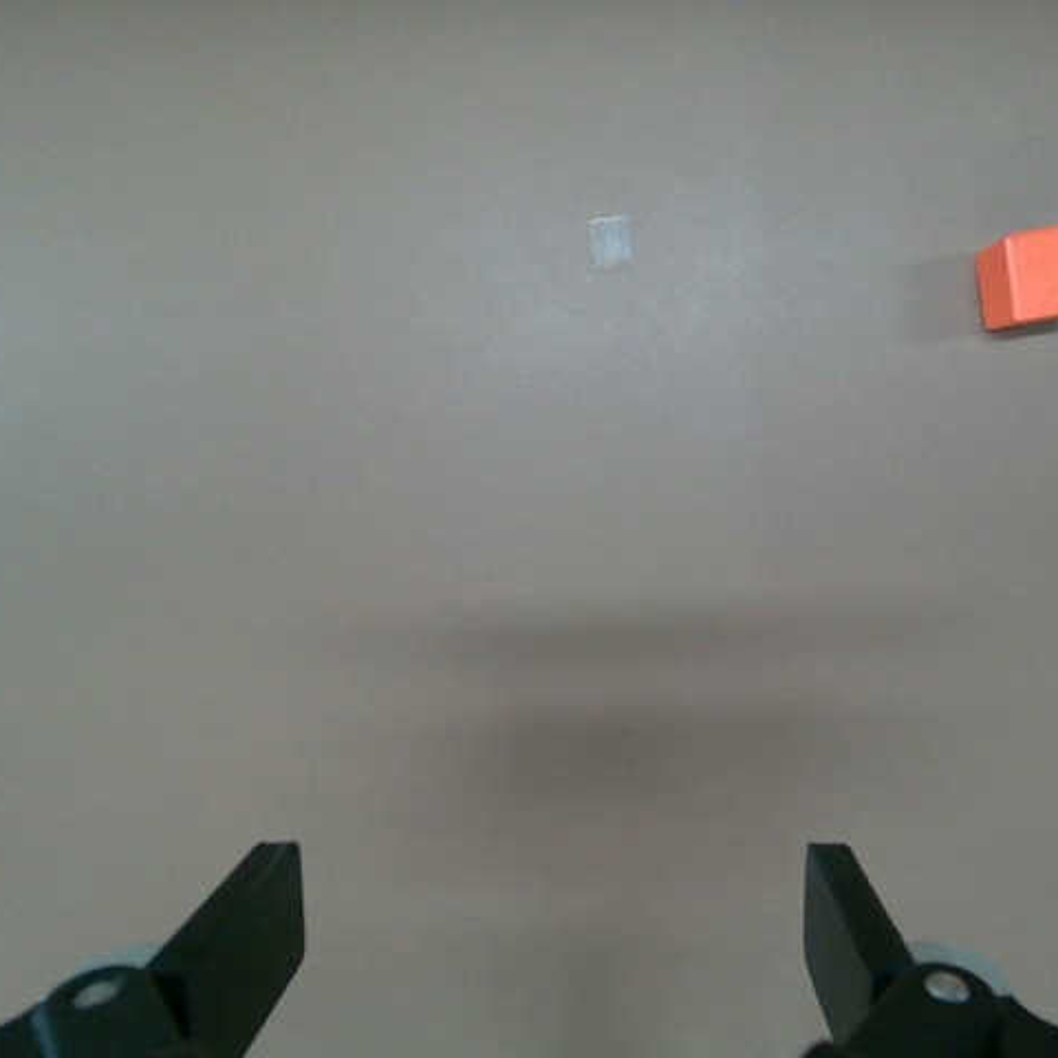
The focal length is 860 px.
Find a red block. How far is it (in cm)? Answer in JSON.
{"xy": [1037, 276], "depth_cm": 48.6}
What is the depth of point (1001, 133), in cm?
51.7
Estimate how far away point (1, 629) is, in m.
0.599
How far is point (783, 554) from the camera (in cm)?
56.0
